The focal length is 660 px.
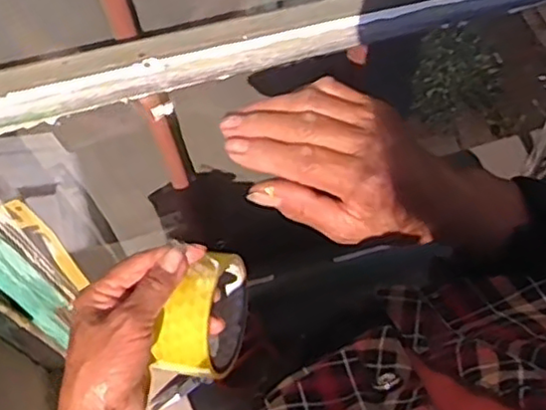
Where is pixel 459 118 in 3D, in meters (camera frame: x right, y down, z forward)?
(0.612, -0.282, 2.136)

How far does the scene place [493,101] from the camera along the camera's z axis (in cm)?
226.6

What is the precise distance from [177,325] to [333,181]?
170 mm

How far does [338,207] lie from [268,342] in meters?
0.364

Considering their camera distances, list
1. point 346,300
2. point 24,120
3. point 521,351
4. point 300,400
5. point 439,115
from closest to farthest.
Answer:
point 521,351
point 300,400
point 24,120
point 346,300
point 439,115

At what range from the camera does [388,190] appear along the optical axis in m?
0.347

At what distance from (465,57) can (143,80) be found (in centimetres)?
212.9

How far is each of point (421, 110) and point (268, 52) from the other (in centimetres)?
179.0

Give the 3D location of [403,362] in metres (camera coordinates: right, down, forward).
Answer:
(0.067, 0.081, 0.336)

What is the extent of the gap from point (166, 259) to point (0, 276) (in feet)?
0.525

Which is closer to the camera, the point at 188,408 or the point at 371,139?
the point at 371,139

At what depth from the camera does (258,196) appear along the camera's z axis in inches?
14.35

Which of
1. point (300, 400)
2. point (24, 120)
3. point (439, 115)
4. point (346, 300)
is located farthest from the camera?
point (439, 115)

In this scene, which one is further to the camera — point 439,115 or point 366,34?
point 439,115

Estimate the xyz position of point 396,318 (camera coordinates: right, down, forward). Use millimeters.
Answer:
(70, 65, 372)

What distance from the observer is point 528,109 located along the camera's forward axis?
232.5 centimetres

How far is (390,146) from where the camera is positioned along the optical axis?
35.7cm

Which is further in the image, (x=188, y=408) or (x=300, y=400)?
(x=188, y=408)

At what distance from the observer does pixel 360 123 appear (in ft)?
1.190

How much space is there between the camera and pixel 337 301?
0.694 metres

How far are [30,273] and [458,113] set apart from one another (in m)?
1.829

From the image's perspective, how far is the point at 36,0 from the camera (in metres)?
0.374

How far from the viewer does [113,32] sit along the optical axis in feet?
1.307
